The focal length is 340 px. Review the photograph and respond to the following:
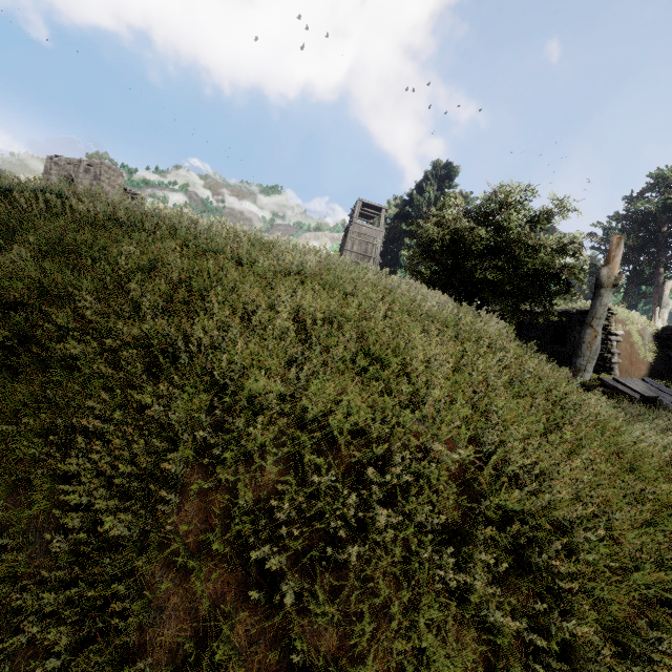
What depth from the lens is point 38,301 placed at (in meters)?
2.10

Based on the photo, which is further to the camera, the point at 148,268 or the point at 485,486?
the point at 148,268

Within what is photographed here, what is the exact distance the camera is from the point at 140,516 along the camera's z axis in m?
1.49

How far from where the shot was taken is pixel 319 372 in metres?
1.79

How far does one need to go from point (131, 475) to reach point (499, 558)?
1.65 m

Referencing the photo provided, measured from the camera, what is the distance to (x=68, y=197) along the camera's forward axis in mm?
3131

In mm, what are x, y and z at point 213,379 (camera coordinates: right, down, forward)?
(-671, 239, 1842)

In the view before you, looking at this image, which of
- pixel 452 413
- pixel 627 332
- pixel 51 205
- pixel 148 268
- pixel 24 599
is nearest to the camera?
pixel 24 599

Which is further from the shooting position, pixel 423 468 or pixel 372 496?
pixel 423 468

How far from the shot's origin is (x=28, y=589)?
4.24ft

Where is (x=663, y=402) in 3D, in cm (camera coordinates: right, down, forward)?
(721, 147, 741)

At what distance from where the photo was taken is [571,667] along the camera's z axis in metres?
1.22

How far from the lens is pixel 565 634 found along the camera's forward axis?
1.23m

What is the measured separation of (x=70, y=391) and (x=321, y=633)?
5.54ft

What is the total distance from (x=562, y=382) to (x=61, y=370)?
3043 mm

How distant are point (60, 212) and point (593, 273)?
33.4 metres

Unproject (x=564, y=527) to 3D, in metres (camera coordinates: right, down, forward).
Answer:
(1.03, 0.87, 1.52)

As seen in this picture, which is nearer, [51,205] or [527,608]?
[527,608]

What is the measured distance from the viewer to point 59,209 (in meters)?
2.93

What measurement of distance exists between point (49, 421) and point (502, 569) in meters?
2.08

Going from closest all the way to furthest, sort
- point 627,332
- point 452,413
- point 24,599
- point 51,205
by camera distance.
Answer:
point 24,599 → point 452,413 → point 51,205 → point 627,332

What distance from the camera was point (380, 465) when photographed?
1624 millimetres

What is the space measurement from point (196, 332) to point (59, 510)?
3.24ft
